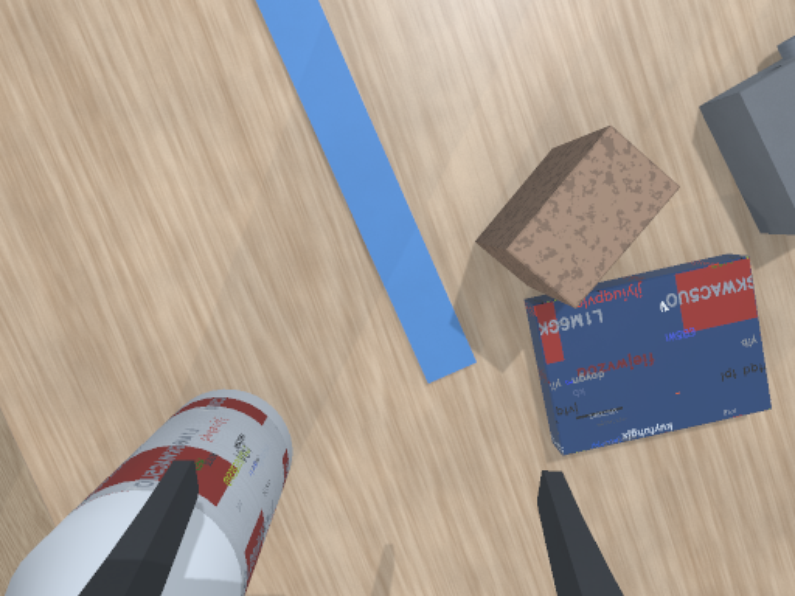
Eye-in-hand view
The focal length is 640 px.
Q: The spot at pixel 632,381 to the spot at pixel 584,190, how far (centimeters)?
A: 11.8 cm.
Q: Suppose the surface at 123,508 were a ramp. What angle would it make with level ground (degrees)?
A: 90 deg.
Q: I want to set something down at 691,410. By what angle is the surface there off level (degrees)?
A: 0 deg.
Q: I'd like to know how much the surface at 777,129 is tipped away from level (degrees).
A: 0 deg.
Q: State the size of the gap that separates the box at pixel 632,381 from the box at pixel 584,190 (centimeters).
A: 0.6 cm.
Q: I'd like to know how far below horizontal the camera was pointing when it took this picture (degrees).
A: 83 deg.
